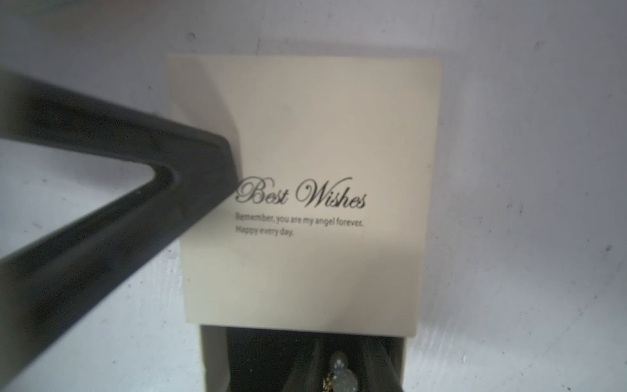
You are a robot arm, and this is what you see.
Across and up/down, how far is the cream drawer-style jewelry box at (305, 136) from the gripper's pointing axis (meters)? left: 0.009, then up: 0.073
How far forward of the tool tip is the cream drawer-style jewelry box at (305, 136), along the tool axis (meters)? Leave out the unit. 0.011
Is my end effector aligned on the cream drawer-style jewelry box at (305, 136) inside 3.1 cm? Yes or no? No
